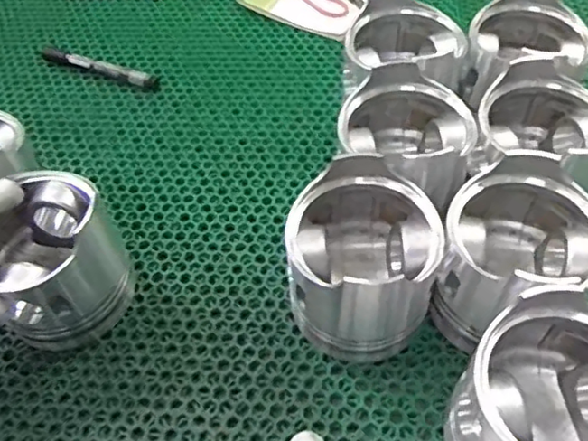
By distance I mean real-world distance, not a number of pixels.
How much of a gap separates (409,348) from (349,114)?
183 millimetres

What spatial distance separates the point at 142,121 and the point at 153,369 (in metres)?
0.264

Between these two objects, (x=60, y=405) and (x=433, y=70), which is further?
(x=433, y=70)

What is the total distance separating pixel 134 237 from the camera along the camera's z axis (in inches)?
20.09

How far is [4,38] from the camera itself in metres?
0.673

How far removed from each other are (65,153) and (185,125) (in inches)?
4.64

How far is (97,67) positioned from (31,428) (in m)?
0.379

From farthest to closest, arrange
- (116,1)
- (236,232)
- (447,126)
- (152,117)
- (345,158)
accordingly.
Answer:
(116,1), (152,117), (236,232), (447,126), (345,158)

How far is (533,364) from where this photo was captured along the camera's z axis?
0.392 m

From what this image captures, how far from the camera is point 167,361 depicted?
0.442 meters

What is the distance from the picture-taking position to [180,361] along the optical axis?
443 mm

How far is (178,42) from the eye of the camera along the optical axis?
0.668 meters

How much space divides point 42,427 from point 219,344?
0.135 metres

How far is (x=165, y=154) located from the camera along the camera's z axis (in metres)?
0.566

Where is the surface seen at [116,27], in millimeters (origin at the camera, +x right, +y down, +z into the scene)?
(-208, -225, 692)

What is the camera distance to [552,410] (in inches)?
14.82

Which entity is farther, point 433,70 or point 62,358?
point 433,70

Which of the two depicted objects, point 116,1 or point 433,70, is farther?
point 116,1

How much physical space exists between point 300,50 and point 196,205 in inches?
9.22

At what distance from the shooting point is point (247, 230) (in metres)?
0.509

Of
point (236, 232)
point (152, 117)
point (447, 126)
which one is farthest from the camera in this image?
point (152, 117)

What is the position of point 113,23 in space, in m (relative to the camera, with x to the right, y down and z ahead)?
(-0.212, -0.231, 0.696)

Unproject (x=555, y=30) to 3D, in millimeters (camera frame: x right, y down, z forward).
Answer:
(237, -173, 549)
